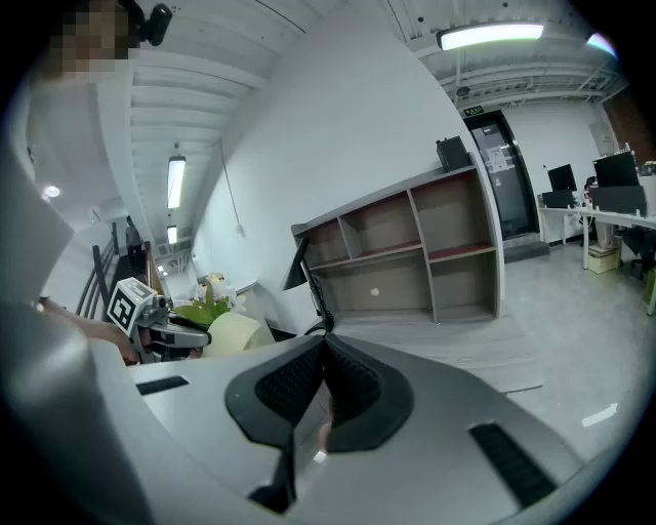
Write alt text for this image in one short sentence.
Wide-angle gripper camera view of an office with shelves, desks and ceiling lights.

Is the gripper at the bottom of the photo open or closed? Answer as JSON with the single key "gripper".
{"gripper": "closed"}

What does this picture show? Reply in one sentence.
A fisheye view past a gripper's black-padded jaws shows an office with a grey shelf unit against a white wall, desks with monitors on the right, and a second hand-held device with a marker cube on the left.

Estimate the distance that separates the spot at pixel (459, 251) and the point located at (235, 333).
0.7 metres

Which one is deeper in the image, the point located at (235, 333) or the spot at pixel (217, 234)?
The spot at pixel (217, 234)

